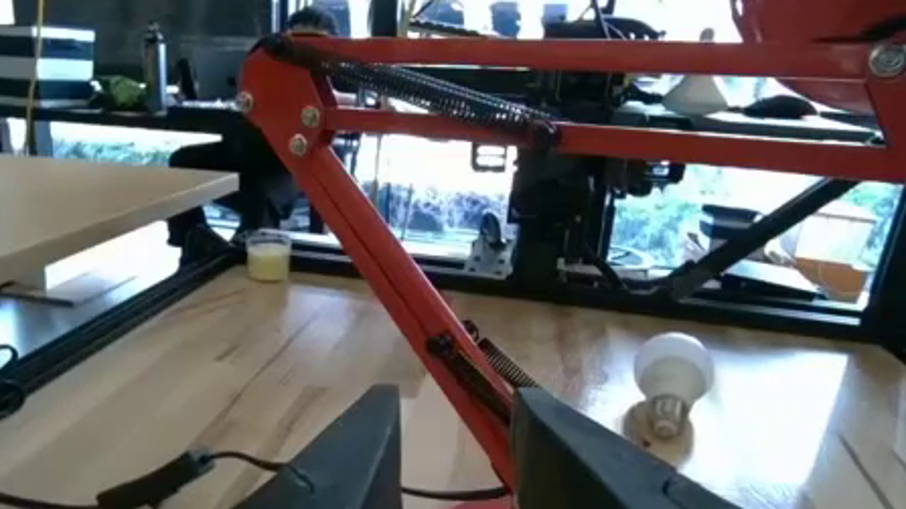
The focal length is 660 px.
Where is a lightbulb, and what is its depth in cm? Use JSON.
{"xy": [673, 364], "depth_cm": 48.0}
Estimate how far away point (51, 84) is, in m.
2.295
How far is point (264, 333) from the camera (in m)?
0.611
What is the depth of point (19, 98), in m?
2.305
